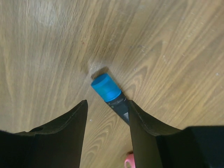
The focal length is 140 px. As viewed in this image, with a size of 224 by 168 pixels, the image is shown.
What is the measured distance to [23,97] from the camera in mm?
184

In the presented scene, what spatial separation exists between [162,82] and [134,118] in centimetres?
11.2

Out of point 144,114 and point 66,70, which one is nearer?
point 144,114

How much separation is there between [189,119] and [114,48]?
0.634ft

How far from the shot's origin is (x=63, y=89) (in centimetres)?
18.4

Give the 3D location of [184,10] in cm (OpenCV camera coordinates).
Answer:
(7.7, -7.9, 14.5)

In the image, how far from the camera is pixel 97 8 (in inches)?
5.34

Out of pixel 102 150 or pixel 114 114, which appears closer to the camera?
pixel 114 114

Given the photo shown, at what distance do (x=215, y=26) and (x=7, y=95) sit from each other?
0.893 feet

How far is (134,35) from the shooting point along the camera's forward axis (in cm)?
15.4

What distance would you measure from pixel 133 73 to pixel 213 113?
0.585ft

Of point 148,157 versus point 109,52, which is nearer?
point 148,157

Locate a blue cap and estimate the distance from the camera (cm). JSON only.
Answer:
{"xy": [105, 87], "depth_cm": 16.9}

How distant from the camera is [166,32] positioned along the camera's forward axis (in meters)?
0.156

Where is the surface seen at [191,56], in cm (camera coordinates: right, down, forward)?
(10.1, -3.7, 17.6)

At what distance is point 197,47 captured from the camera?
0.557ft

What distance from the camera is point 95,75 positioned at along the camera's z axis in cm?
17.8

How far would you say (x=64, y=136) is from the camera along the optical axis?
0.263 feet
